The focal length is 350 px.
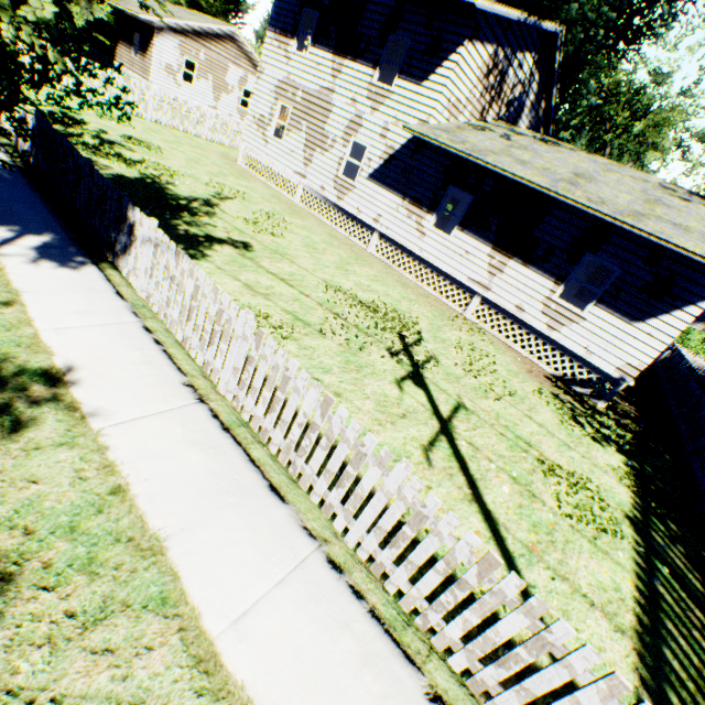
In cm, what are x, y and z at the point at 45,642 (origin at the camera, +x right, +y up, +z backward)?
(-194, -184, -223)

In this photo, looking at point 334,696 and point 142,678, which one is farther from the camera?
point 334,696

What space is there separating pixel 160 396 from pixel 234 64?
3387cm

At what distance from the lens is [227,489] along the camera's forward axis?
3576 millimetres

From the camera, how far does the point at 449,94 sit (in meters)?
12.4

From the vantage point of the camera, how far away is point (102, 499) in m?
3.03

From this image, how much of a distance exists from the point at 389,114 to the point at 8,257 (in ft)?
42.6

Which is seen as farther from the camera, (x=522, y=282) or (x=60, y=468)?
(x=522, y=282)

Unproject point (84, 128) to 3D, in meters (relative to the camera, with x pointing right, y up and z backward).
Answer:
(-9.58, 8.01, -12.59)

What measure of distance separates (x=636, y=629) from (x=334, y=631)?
13.5 feet

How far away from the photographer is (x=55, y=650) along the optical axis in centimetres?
222

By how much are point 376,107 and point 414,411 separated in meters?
12.9

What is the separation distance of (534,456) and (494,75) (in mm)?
14472

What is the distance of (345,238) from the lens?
604 inches

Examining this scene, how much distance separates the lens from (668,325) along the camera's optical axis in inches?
376

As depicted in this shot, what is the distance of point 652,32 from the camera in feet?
87.7

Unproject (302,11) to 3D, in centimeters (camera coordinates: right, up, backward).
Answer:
(-214, 1456, -1505)

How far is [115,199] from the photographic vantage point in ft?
18.8

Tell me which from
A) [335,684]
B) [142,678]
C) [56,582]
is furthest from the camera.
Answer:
[335,684]

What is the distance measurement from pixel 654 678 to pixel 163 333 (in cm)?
738

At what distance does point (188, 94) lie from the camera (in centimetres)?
2688

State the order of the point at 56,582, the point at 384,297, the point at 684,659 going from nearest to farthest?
1. the point at 56,582
2. the point at 684,659
3. the point at 384,297
